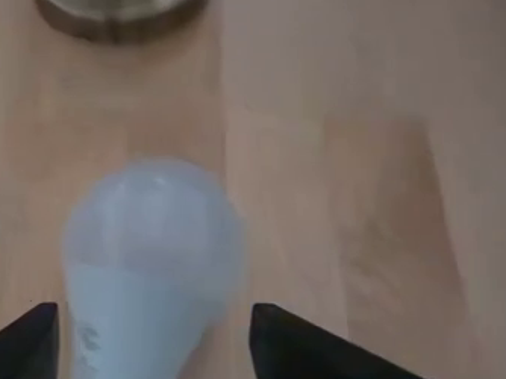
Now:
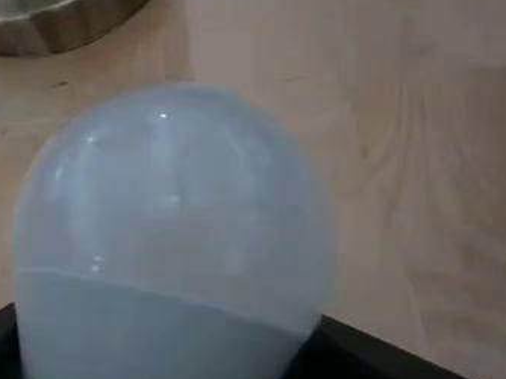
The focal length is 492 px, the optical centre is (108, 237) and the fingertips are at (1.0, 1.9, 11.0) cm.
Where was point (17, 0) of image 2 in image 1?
out of view
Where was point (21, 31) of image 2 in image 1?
[94, 25]
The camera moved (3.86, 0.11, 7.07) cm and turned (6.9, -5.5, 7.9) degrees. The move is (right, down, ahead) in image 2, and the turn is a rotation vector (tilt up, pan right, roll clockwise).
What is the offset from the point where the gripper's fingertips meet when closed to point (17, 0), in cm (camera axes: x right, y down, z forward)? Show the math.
Same point in image 1: out of view, so can't triangulate
Depth by eye ≈ 18.3 cm
Right of the camera = (x - centre x) × depth / focal length = (17 - 108) × 18.3 / 492 = -3.4 cm
Down from the camera = (y - centre y) × depth / focal length = (0 - 237) × 18.3 / 492 = -8.8 cm
From the fingertips = (right, down, depth) - fingertips = (-3.4, -8.8, 18.3) - (1.0, 1.9, 11.0) = (-4.4, -10.7, 7.3) cm
Is that point where the fingertips would close? no
